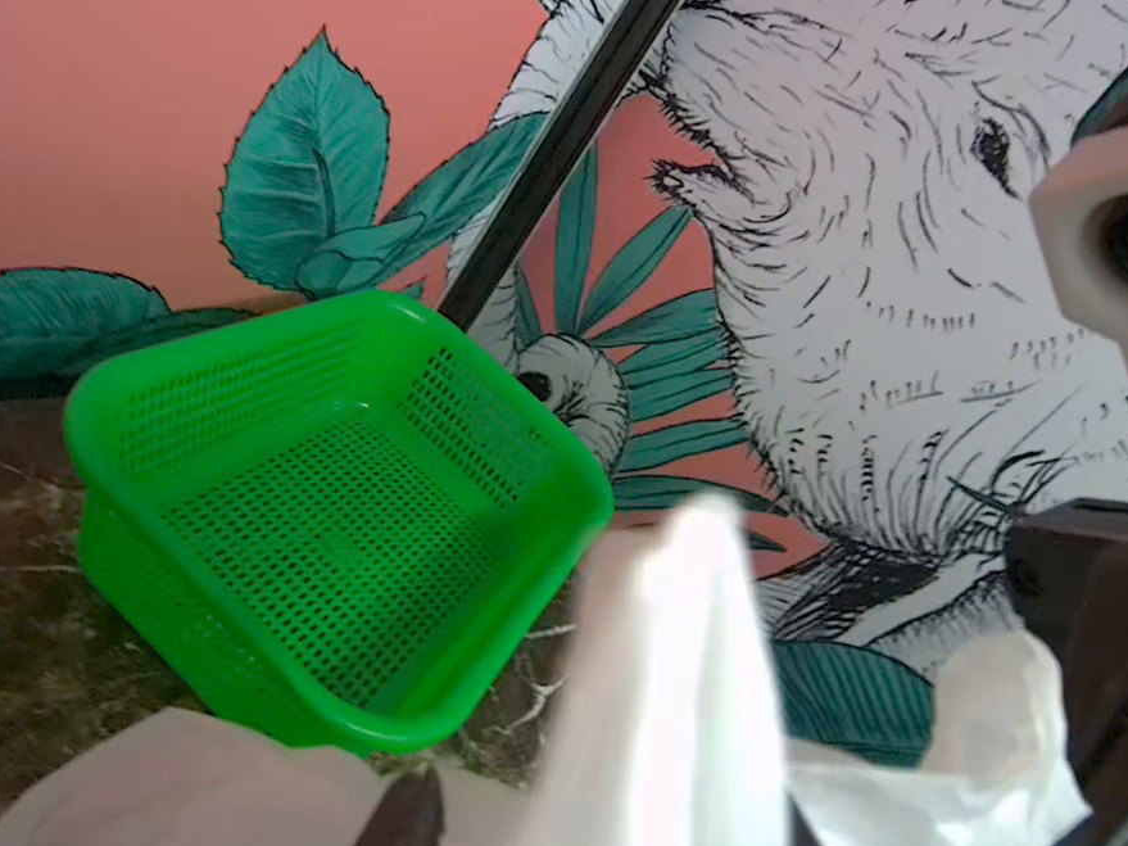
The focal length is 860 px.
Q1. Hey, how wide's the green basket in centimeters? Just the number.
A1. 26.8

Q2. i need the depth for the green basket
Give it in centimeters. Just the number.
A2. 65.3

